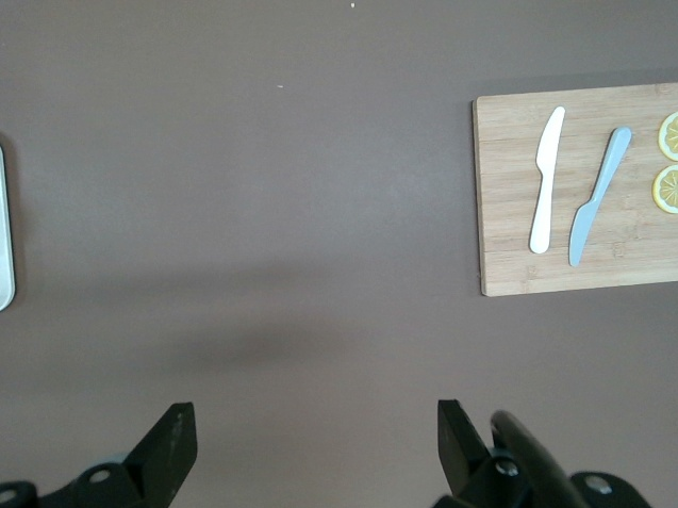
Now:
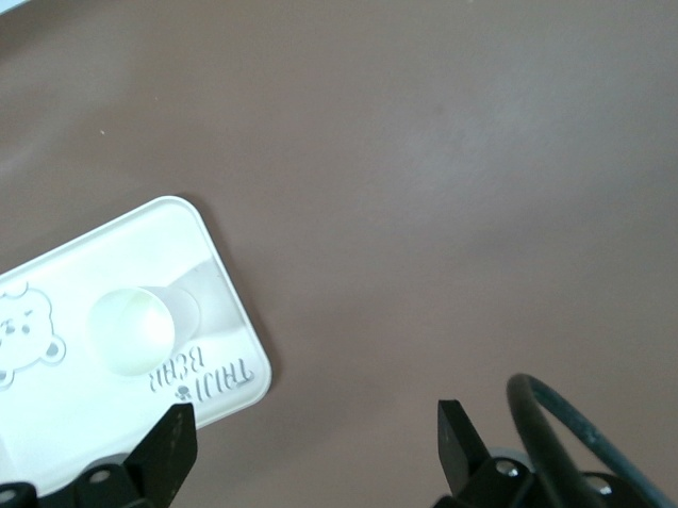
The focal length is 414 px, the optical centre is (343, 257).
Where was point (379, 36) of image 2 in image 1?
[199, 80]
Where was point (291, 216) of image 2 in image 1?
[77, 185]
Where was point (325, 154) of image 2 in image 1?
[122, 151]
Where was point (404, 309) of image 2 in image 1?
[136, 291]
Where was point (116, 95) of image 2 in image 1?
out of view
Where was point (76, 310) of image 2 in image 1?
out of view
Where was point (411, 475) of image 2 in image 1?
[93, 413]
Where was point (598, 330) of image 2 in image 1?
[270, 365]
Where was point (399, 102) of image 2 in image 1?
[194, 137]
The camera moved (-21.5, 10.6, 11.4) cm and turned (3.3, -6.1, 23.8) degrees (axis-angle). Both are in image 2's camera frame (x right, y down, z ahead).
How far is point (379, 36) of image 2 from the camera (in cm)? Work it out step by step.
In image 1: (199, 80)
Lens distortion: small
Corrected for the turn = (199, 80) rotated by (-3.3, 6.1, -23.8) degrees = (197, 173)
Parallax in x = 197 - 379 = -182 px
Pixels from centre = 197 - 343 = -146 px
Depth = (focal length * move right - pixels from centre * move ahead) / parallax = (414 * (-21.5) - (-146) * 11.4) / (-182) = (-8901 - (-1664.4)) / (-182) = -7236.6 / (-182) = 39.8 cm
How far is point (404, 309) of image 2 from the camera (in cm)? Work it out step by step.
In image 1: (136, 291)
Lens distortion: small
Corrected for the turn = (136, 291) rotated by (-3.3, 6.1, -23.8) degrees = (220, 382)
Parallax in x = 220 - 404 = -184 px
Pixels from centre = 220 - 343 = -123 px
Depth = (focal length * move right - pixels from centre * move ahead) / parallax = (414 * (-21.5) - (-123) * 11.4) / (-184) = (-8901 - (-1402.2)) / (-184) = -7498.8 / (-184) = 40.8 cm
